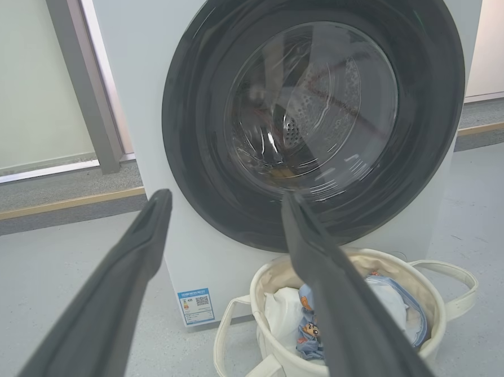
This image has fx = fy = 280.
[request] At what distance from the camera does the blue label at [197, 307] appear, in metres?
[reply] Roughly 0.620 m
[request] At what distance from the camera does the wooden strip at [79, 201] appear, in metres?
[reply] Roughly 1.233 m
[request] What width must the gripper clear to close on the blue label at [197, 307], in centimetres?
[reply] Roughly 6.5 cm
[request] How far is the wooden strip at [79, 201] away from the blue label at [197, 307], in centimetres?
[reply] Roughly 87.6 cm
